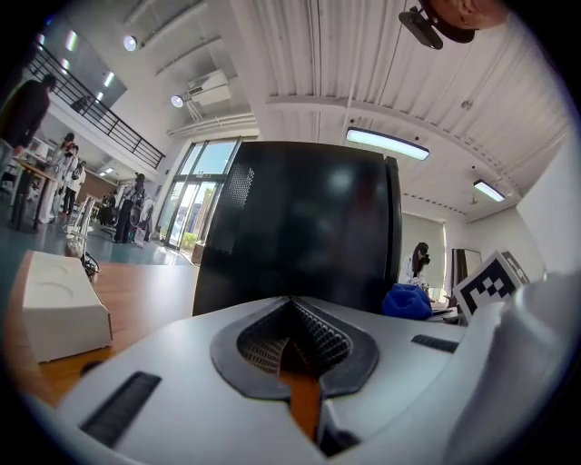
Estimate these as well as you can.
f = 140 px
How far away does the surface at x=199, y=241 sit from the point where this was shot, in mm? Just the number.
3360
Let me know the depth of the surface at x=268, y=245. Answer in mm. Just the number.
242
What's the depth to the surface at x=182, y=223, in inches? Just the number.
153.7
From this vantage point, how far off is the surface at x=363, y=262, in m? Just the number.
0.213
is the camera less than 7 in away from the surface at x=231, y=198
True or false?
False
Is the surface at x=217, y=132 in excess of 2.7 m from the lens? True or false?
True
